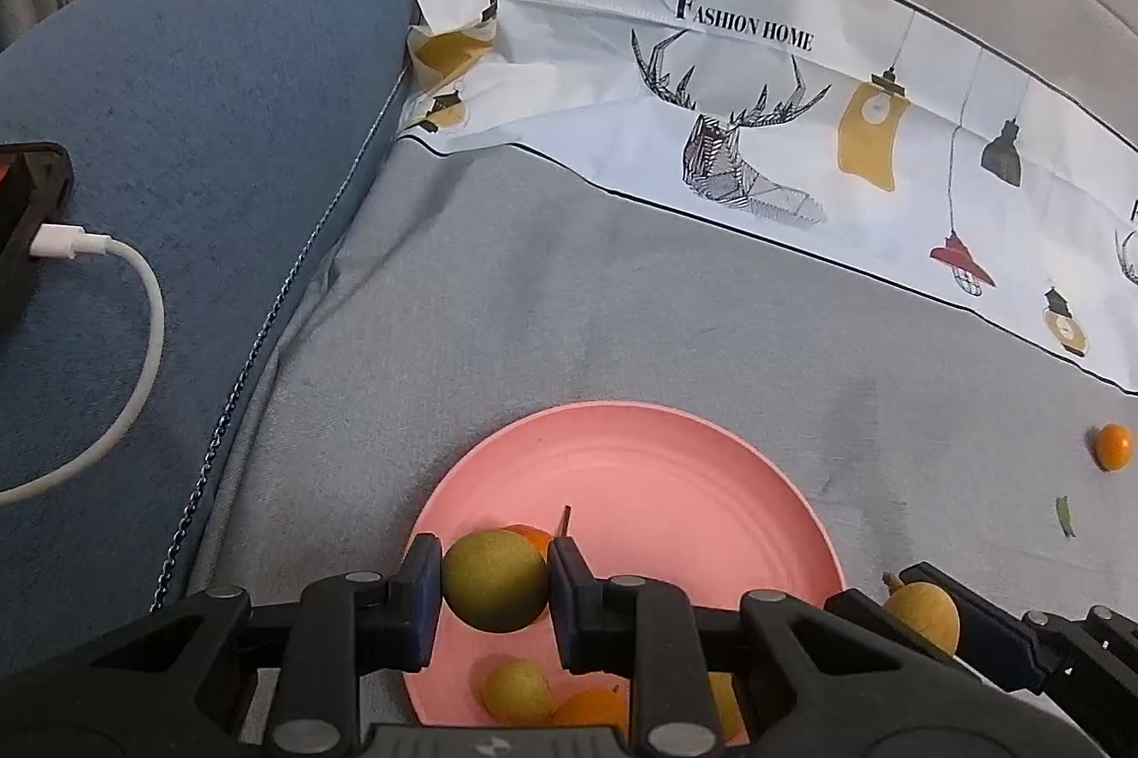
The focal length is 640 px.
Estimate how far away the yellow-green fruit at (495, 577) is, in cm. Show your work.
Actual size ~ 2.2 cm
Endpoints: (495, 529), (495, 632)
Size in the image = 632 - 529 = 103 px
Distance from the camera = focal length * actual size / size in the image = 640 * 2.2 / 103 = 13.7 cm
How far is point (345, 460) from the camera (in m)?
0.28
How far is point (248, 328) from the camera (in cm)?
26.8
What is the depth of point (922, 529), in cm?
30.3
